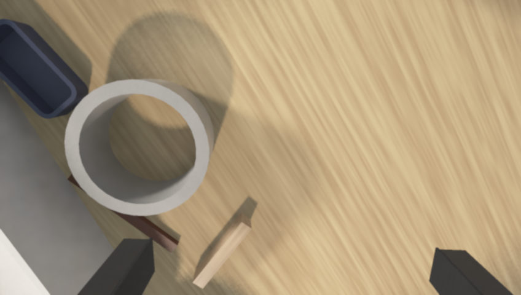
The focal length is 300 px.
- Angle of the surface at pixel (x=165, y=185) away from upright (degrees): 0
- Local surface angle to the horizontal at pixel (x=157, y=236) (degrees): 0
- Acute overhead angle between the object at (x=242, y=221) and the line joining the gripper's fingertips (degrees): 54
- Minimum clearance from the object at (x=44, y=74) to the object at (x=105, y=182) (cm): 1.4
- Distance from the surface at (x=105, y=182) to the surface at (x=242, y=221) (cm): 11.0
